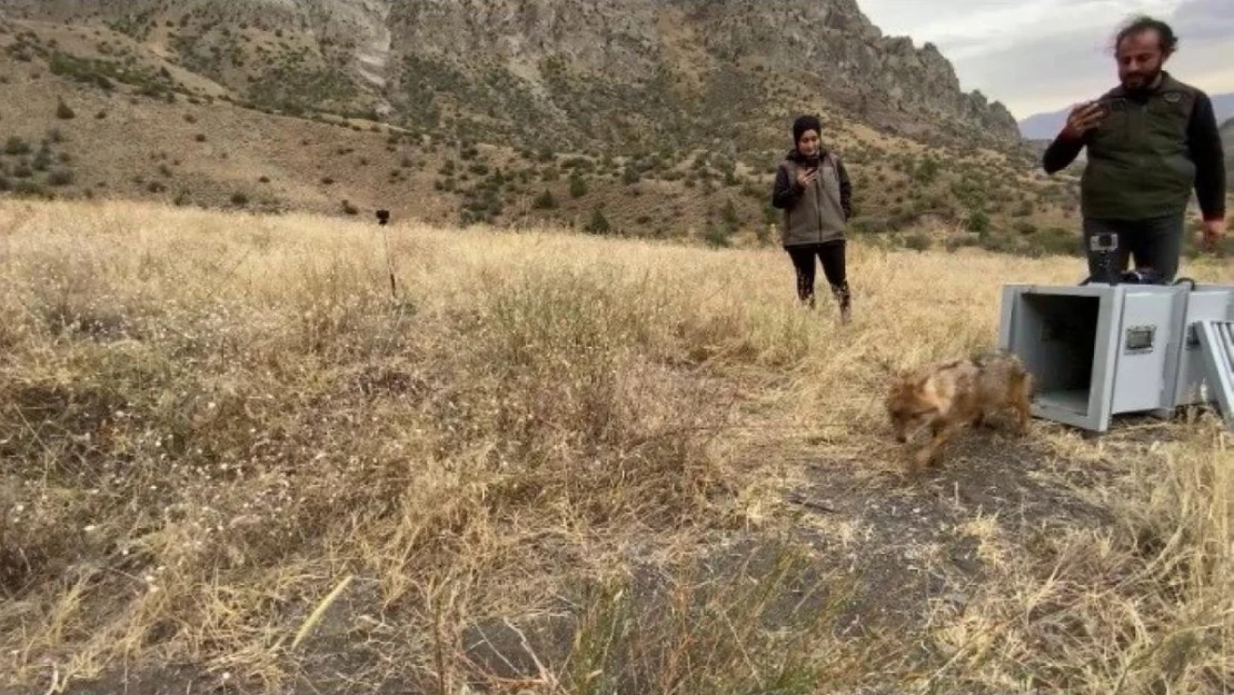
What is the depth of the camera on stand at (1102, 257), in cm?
337.5
